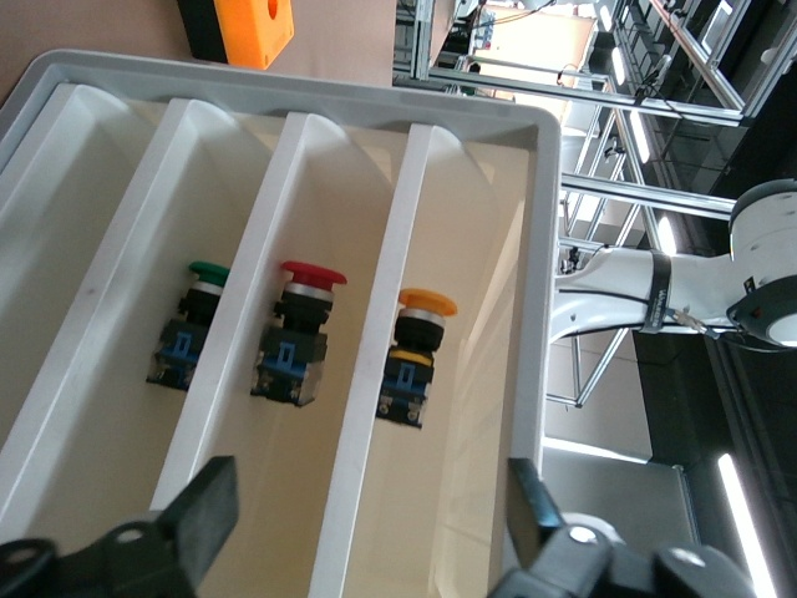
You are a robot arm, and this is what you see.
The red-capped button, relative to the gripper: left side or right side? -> left
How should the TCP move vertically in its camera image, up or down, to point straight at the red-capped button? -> up
